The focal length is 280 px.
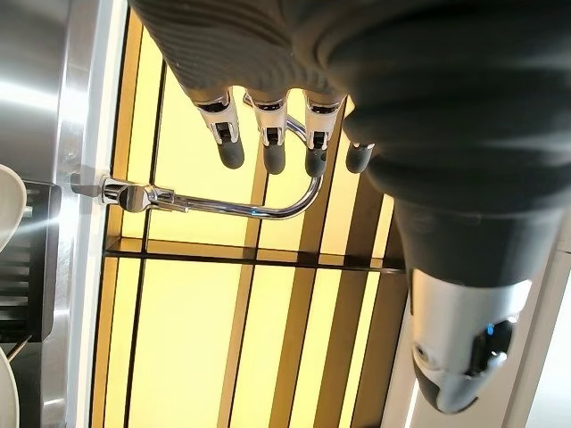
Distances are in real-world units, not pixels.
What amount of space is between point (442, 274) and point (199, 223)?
73.0 centimetres

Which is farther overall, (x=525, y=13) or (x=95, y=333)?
(x=95, y=333)

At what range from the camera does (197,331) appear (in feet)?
2.63

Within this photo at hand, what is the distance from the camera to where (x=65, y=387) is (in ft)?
1.54

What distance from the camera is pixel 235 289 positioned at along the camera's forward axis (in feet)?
2.69

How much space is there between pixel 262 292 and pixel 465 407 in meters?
0.80

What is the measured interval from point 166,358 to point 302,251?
0.49 meters

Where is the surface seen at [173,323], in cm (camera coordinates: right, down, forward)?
(-32.6, 25.6, 77.3)

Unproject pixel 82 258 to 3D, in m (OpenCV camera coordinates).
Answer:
(-0.345, 0.045, 0.462)

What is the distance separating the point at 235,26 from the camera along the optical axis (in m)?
0.07

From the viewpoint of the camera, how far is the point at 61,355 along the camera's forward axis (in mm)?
452

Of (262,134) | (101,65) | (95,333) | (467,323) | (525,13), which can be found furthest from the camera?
(95,333)

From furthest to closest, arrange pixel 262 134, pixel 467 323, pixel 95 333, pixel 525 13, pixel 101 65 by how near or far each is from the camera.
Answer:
pixel 95 333 → pixel 101 65 → pixel 262 134 → pixel 467 323 → pixel 525 13

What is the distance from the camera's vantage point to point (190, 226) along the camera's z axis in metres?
0.73

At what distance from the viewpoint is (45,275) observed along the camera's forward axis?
40.2 cm

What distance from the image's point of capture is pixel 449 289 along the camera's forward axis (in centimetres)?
6.4

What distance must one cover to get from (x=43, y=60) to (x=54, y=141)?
4.33 inches

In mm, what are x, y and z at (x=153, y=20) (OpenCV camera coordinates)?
(-35, -54, 71)

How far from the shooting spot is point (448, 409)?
0.07 m

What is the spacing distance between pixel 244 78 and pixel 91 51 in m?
0.50

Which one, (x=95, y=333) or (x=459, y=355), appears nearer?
(x=459, y=355)

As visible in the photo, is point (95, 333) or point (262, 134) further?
point (95, 333)

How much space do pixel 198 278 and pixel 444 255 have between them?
0.78 m
